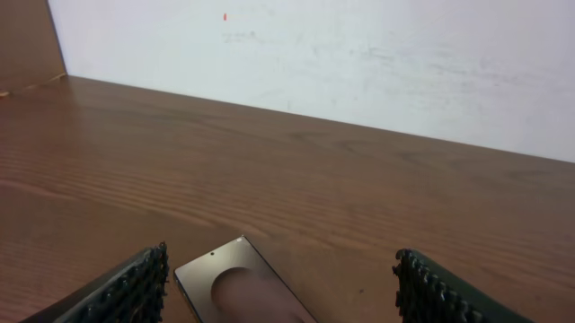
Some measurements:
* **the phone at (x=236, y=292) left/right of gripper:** left
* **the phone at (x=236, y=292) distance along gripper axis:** 10.9 cm
